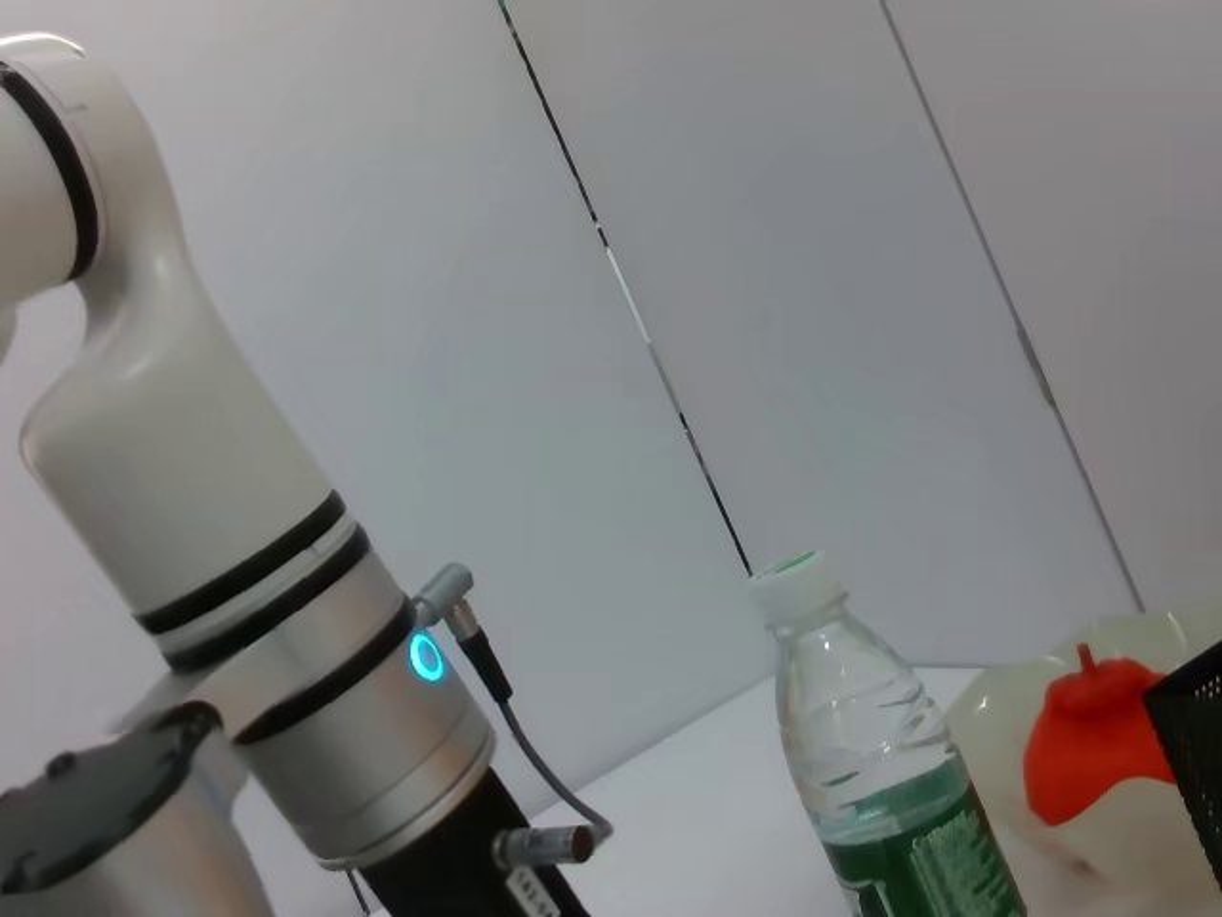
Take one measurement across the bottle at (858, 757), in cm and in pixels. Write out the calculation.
True size ≈ 5.7 cm
Edges: (797, 785), (942, 721)
Size in the image = √((942 - 797)² + (785 - 721)²) = 158 px
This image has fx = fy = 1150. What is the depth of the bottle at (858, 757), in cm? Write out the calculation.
Depth = focal length · true size / size in the image = 1150 · 5.7 / 158 = 41.5 cm
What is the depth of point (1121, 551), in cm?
65.3
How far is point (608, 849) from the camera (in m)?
0.76
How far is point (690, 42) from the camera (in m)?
0.81
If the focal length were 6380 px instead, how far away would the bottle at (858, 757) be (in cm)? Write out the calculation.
Depth = focal length · true size / size in the image = 6380 · 5.7 / 158 = 230.2 cm
